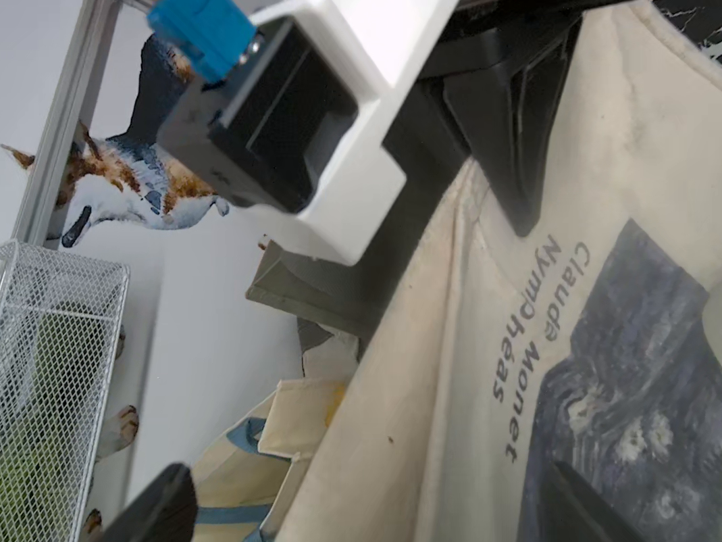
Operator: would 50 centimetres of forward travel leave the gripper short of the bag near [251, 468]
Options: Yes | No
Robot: No
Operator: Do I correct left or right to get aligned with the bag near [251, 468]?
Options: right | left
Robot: left
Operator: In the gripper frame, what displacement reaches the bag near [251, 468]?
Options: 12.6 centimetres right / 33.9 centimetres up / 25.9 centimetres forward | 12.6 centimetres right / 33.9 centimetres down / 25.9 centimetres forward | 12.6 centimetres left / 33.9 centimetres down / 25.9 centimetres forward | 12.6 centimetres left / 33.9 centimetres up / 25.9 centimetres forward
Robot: 12.6 centimetres left / 33.9 centimetres down / 25.9 centimetres forward
